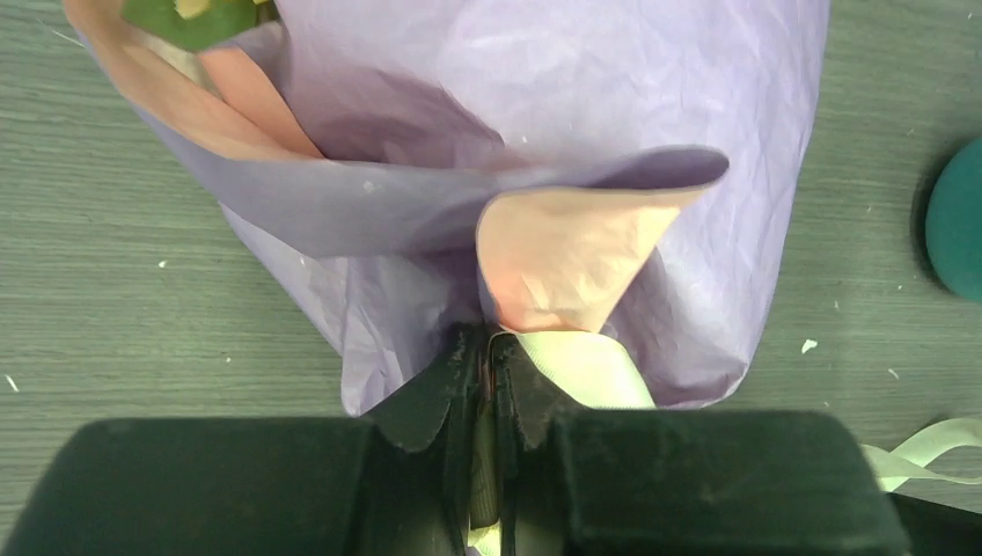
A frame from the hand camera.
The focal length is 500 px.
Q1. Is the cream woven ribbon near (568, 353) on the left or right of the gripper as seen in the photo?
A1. Right

